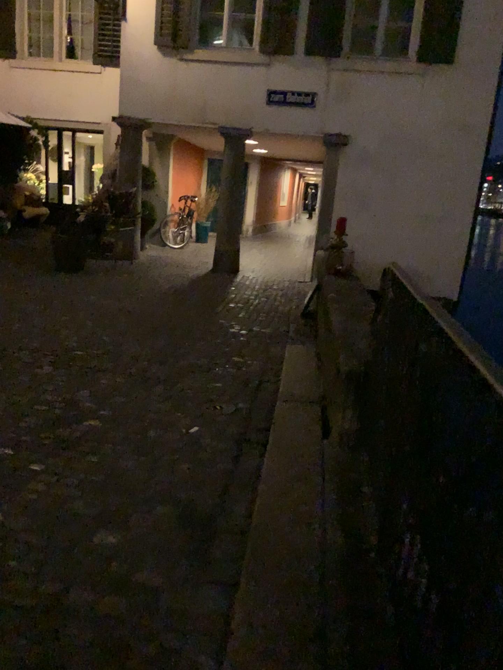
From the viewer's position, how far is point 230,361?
464 cm

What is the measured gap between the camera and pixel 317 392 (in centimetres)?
385

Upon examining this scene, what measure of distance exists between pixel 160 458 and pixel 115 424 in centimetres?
46

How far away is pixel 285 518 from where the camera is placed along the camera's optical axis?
231cm

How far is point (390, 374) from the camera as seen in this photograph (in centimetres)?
236

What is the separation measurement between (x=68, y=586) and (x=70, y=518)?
1.34 ft

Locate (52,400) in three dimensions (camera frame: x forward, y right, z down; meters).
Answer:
(3.39, -1.21, 0.45)

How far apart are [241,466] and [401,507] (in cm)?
116

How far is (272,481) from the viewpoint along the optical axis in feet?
8.55

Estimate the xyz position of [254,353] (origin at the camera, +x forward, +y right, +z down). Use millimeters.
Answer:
(4930, 32, 229)

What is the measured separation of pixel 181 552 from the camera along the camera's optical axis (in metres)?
2.13

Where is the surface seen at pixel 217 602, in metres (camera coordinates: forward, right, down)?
(1.89, -0.11, 0.94)

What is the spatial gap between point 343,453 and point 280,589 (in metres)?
1.14

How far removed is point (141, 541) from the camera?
7.07 ft

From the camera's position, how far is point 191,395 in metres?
3.80

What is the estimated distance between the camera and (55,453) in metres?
2.78
